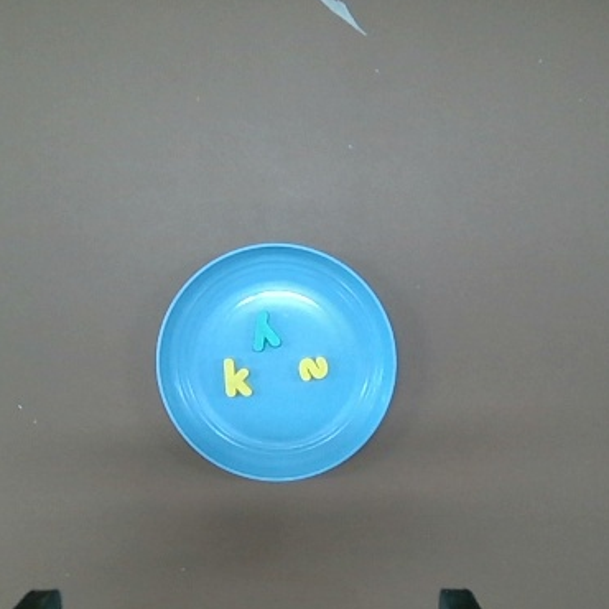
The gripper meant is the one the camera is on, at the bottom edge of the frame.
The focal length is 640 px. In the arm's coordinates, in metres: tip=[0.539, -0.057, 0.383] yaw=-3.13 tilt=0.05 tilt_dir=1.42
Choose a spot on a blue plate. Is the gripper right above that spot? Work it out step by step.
Blue plate: at (275, 346)
Going straight down, the gripper lands at: (285, 374)
Gap right in the image ≈ -0.008 m
Gap up in the image ≈ 0.024 m
Image right, in the arm's axes = (cos(yaw), sin(yaw)) = (cos(-3.13), sin(-3.13)) = (-1.000, -0.012)
Image up, in the arm's axes = (-sin(yaw), cos(yaw)) = (0.012, -1.000)
Move = gap right × image right + gap up × image up = -0.008 × (-1.000, -0.012) + 0.024 × (0.012, -1.000) = (0.008, -0.024) m
Target = tip + move = (0.539, -0.057) + (0.008, -0.024) = (0.547, -0.081) m
Length of the move = √(0.008² + (-0.024)²) = 0.025 m
Lined up (within 0.02 m)? 0.025 ≥ 0.02, so no
